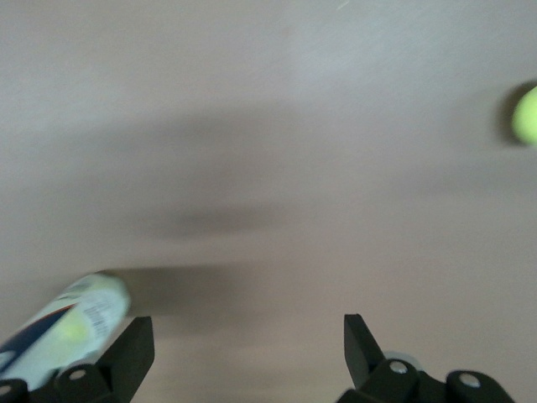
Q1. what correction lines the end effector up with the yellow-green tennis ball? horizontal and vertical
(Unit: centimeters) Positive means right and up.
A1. [26.7, 12.6]

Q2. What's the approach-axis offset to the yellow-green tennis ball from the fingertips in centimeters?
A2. 17.2

